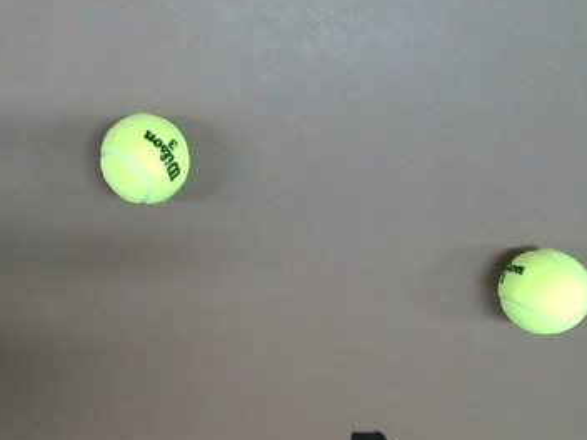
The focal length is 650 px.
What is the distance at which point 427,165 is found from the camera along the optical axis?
549 millimetres

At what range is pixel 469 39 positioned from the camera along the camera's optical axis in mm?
529

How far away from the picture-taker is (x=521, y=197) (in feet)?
1.859

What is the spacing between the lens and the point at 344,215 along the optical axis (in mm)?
551

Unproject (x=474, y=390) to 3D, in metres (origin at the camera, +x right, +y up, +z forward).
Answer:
(0.160, -0.153, 0.606)

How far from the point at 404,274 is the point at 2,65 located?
14.74 inches

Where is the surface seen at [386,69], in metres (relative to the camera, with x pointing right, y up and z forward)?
(0.072, 0.120, 0.526)

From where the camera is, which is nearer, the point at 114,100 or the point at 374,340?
the point at 114,100

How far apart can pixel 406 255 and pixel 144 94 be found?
0.258 meters

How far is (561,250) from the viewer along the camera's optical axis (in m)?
0.583

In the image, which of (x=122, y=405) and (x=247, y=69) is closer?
(x=247, y=69)

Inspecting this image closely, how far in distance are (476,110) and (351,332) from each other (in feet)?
0.699

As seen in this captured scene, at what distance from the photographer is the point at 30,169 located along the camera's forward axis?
1.660ft

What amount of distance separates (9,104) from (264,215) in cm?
22.7

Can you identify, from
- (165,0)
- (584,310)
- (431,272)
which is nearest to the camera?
(165,0)

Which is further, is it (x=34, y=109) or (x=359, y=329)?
(x=359, y=329)

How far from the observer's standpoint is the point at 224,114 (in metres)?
0.517

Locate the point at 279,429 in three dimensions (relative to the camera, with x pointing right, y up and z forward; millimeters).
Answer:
(-14, -190, 592)

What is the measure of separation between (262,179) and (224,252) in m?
0.070

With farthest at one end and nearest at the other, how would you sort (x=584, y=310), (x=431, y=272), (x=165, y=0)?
(x=431, y=272) > (x=584, y=310) > (x=165, y=0)

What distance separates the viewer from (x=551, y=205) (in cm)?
57.2

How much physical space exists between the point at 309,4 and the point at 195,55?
0.317 feet

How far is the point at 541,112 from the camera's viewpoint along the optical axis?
551mm
